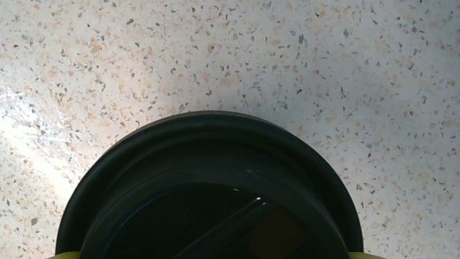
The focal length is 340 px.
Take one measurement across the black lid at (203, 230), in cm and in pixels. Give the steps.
Actual size ~ 8.4 cm
Edges: (59, 231), (359, 229)
Apparent size = sqrt((359 - 59)**2 + (231 - 229)**2) = 300 px
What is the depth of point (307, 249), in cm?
8.5
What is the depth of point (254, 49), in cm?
19.3
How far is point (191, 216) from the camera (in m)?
0.08
